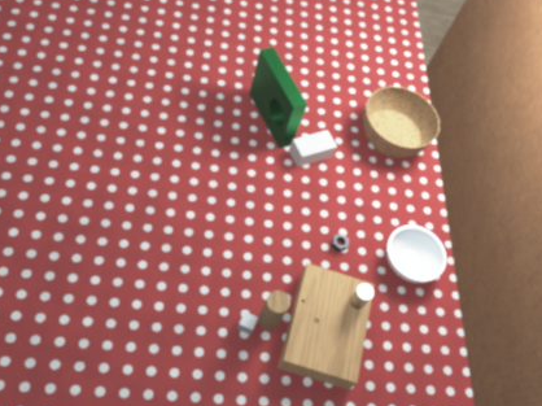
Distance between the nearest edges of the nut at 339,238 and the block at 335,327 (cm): 6 centimeters
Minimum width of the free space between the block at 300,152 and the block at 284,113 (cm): 1 centimeter
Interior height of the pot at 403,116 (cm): 5 centimeters
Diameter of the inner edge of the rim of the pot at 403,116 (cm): 14 centimeters
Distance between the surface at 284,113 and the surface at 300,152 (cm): 8 centimeters
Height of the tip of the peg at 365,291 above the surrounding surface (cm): 4 centimeters
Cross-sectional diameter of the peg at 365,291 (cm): 3 centimeters
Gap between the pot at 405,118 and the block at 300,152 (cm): 7 centimeters
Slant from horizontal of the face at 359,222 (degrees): 0°
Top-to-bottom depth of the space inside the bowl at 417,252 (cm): 3 centimeters
